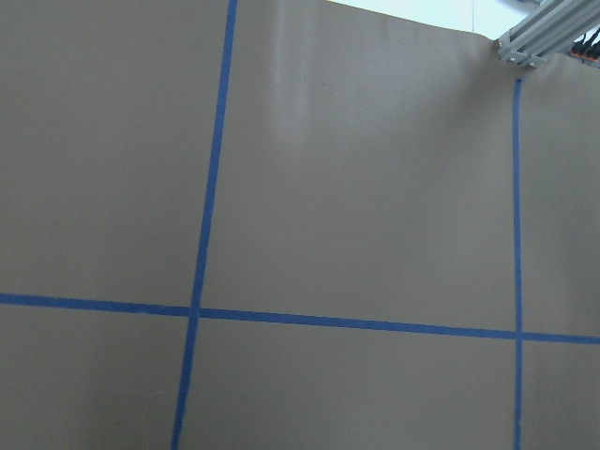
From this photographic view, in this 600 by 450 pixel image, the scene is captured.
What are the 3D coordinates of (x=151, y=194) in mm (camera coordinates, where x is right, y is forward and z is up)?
(-158, 462, 35)

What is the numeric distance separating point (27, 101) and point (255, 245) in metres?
0.28

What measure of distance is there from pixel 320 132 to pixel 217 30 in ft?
0.55

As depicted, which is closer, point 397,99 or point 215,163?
point 215,163

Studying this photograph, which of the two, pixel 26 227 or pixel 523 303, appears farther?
pixel 523 303

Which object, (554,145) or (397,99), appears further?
(554,145)

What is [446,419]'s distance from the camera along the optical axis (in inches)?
19.98

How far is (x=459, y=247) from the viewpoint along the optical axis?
54.7 centimetres

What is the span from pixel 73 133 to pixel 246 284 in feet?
0.78

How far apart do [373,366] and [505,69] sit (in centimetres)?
44.2

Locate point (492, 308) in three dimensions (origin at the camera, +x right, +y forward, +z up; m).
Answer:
(0.240, 0.545, -0.102)

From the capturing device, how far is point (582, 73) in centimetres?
64.2

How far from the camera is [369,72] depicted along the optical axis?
55.2cm

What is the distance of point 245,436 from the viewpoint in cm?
44.9

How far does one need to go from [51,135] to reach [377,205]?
36.4 centimetres

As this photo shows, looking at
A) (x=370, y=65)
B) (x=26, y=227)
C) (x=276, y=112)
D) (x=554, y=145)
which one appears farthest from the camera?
(x=554, y=145)

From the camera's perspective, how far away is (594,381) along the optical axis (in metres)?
0.57

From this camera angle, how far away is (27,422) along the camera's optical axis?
15.84 inches

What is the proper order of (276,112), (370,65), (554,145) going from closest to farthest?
(276,112) → (370,65) → (554,145)

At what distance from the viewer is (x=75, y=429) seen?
41.1 cm

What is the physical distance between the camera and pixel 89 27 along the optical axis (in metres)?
0.47

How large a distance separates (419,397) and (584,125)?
45.9 cm

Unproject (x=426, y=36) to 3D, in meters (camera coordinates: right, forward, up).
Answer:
(0.167, 0.580, 0.255)
